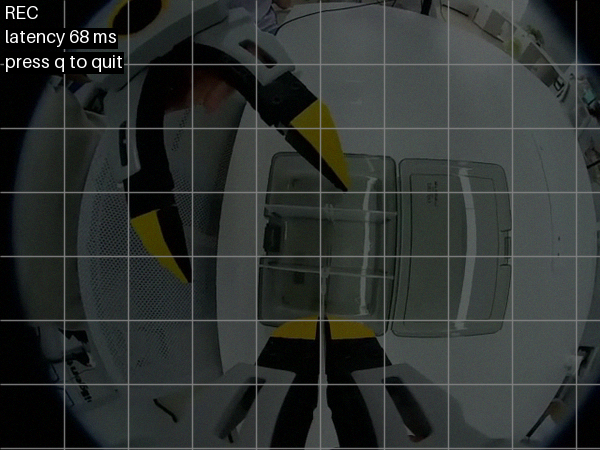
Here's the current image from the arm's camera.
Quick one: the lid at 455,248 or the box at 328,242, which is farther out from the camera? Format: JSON {"value": "box"}
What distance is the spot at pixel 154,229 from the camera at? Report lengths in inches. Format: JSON {"value_in": 3.0}
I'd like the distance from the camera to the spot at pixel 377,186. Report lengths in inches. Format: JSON {"value_in": 8.2}
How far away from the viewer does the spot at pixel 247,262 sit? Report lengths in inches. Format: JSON {"value_in": 8.6}
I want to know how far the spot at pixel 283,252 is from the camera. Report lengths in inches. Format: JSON {"value_in": 8.3}
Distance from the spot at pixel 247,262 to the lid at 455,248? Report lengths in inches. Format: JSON {"value_in": 8.6}
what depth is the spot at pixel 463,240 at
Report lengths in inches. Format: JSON {"value_in": 5.7}
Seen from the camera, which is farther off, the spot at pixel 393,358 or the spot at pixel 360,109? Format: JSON {"value": "spot at pixel 360,109"}
